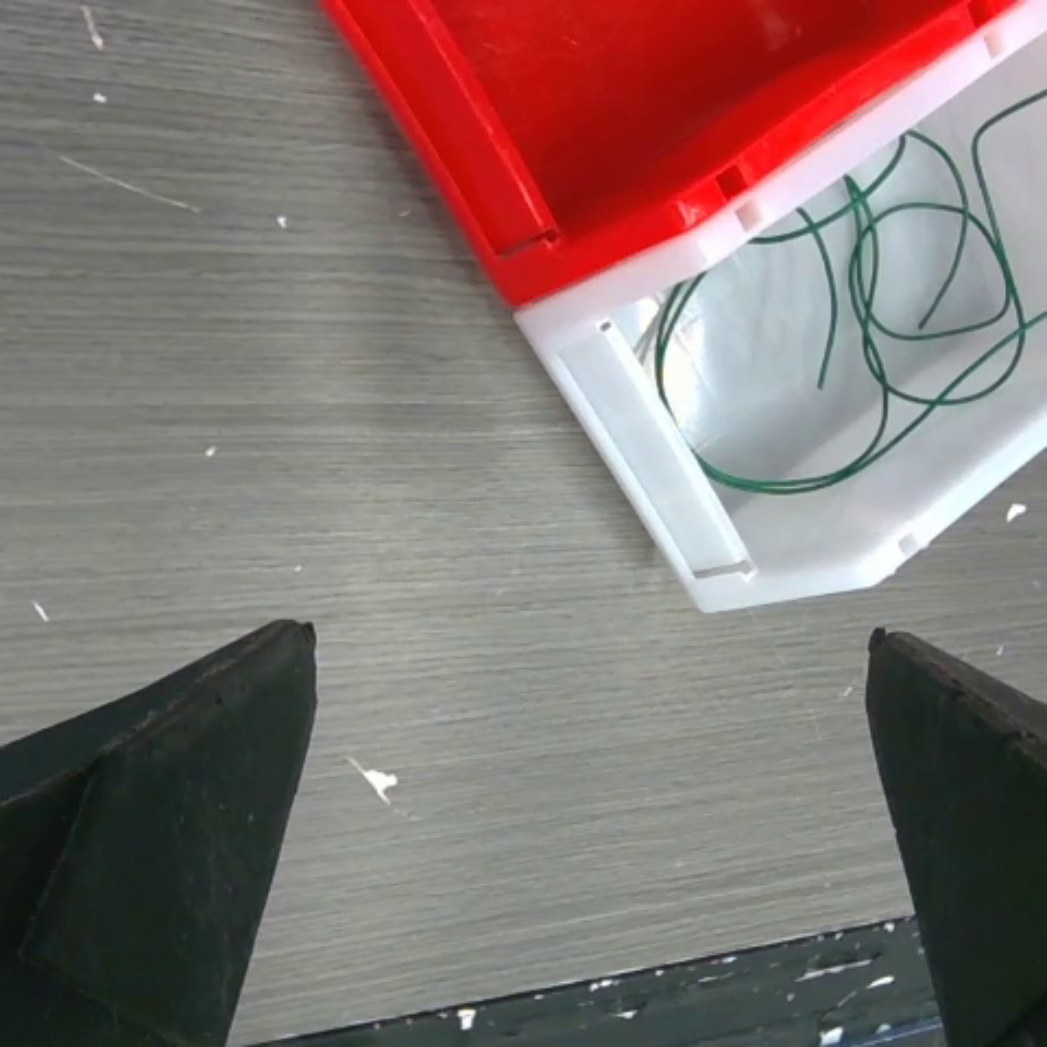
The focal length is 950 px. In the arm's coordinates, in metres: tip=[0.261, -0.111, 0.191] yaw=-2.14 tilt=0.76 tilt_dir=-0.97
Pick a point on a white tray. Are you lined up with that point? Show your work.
White tray: pixel (648, 448)
Spot straight below the gripper: (408, 487)
Error right in the picture ≈ 0.069 m
Error up in the picture ≈ 0.015 m
Picture right, in the arm's axes = (cos(yaw), sin(yaw)) = (cos(-2.14), sin(-2.14)) = (-0.539, -0.842)
Picture up, in the arm's axes = (-sin(yaw), cos(yaw)) = (0.842, -0.539)
Move = error right × picture right + error up × picture up = 0.069 × (-0.539, -0.842) + 0.015 × (0.842, -0.539) = (-0.025, -0.066) m
New position = tip + move = (0.261, -0.111) + (-0.025, -0.066) = (0.236, -0.177) m
Length of the move = √((-0.025)² + (-0.066)²) = 0.071 m
Lined up (within 0.02 m)? 0.071 ≥ 0.02, so no
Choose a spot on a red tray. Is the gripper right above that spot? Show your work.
Red tray: pixel (642, 88)
Spot straight below the gripper: (408, 487)
Error right in the picture ≈ 0.079 m
Error up in the picture ≈ 0.129 m
Picture right, in the arm's axes = (cos(yaw), sin(yaw)) = (cos(-2.14), sin(-2.14)) = (-0.539, -0.842)
Picture up, in the arm's axes = (-sin(yaw), cos(yaw)) = (0.842, -0.539)
Move = error right × picture right + error up × picture up = 0.079 × (-0.539, -0.842) + 0.129 × (0.842, -0.539) = (0.066, -0.136) m
New position = tip + move = (0.261, -0.111) + (0.066, -0.136) = (0.327, -0.247) m
Length of the move = √(0.066² + (-0.136)²) = 0.151 m
Lined up (within 0.02 m)? 0.151 ≥ 0.02, so no
